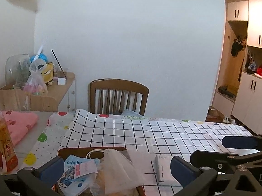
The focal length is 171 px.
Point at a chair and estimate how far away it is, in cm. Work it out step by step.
Pixel: (118, 95)
Opposite edges: (88, 95), (147, 98)
Apparent size = √((147 − 88)² + (98 − 95)²) = 59 px
Actual size ≈ 44.8 cm
Depth = focal length × actual size ÷ apparent size = 171 × 44.8 ÷ 59 = 129.8 cm
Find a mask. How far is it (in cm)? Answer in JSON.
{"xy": [119, 170], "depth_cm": 34.2}
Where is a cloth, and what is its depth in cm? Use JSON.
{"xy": [165, 134], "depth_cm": 64.8}
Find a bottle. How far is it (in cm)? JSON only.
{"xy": [0, 138], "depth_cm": 34.2}
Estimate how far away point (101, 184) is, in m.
0.335
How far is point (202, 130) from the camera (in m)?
0.698
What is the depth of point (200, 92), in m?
1.437
